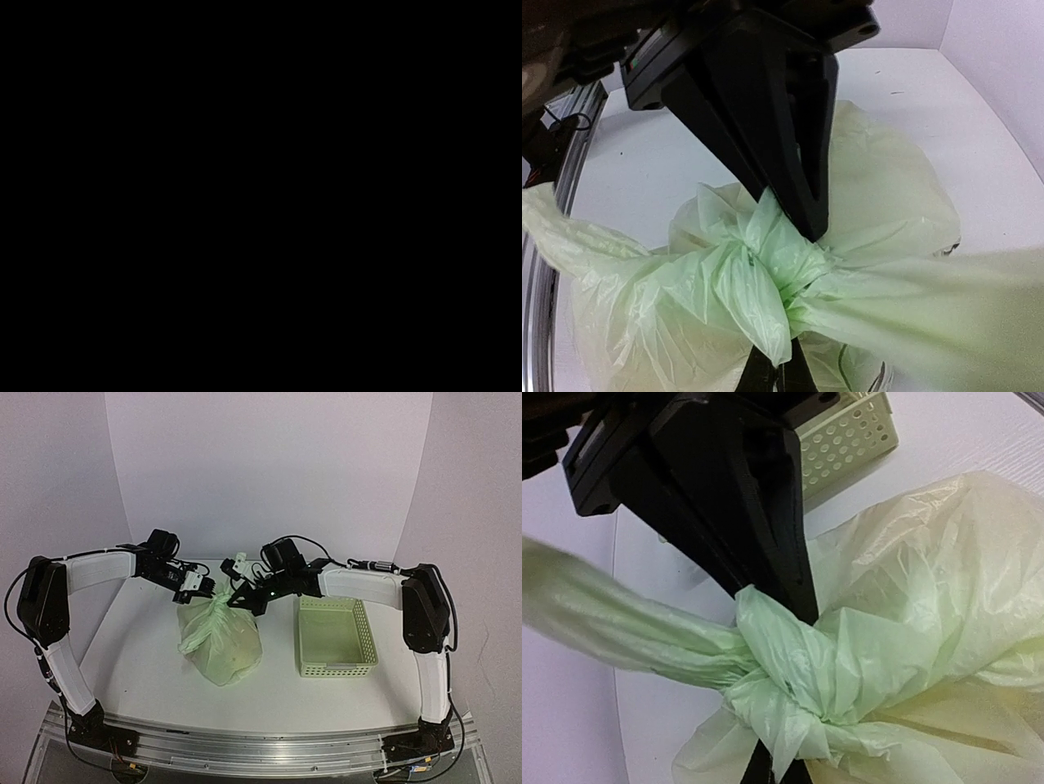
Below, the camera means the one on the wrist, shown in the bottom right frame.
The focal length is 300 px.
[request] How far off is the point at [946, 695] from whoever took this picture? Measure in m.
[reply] About 0.190 m.
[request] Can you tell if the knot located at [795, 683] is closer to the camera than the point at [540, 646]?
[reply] Yes.
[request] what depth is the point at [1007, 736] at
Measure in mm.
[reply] About 165 mm.
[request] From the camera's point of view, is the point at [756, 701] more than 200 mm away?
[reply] No.
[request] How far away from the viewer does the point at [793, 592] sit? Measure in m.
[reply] About 0.095 m.
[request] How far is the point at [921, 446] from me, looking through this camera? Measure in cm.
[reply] About 27.4 cm.
